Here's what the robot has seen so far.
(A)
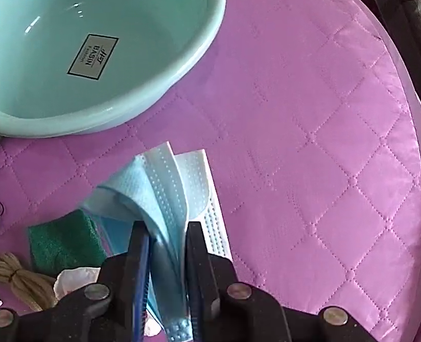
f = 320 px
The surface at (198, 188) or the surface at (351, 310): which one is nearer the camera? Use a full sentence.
Of the surface at (198, 188) and the surface at (351, 310), the one in front from the camera's view is the surface at (198, 188).
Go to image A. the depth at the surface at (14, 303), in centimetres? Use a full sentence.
The surface at (14, 303) appears at a camera distance of 22.8 cm.
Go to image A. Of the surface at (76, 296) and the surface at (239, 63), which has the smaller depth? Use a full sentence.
Looking at the surface at (76, 296) and the surface at (239, 63), the camera sits closer to the surface at (76, 296).
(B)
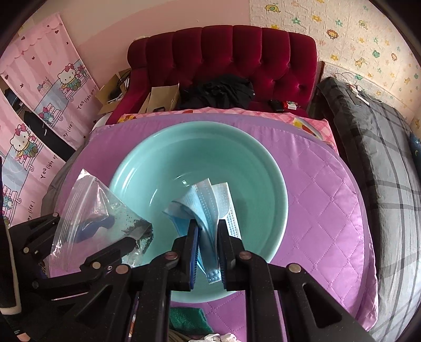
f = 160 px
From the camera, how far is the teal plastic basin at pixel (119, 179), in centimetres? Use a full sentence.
The teal plastic basin at pixel (119, 179) has a depth from the camera of 24.1 cm.
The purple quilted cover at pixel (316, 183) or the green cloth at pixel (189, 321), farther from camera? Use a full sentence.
As for the purple quilted cover at pixel (316, 183) and the green cloth at pixel (189, 321), the farther away is the purple quilted cover.
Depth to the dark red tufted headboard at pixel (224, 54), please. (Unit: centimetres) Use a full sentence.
Along the camera's viewing axis, the dark red tufted headboard at pixel (224, 54) is 72.6 cm out.
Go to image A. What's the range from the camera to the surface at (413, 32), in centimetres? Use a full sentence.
The z-distance from the camera to the surface at (413, 32) is 69.0 cm.
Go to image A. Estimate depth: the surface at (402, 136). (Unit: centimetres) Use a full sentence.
Judging by eye, the surface at (402, 136) is 29.0 cm from the camera.
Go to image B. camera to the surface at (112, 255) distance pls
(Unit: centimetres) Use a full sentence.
The camera sees the surface at (112, 255) at a depth of 10.7 cm.
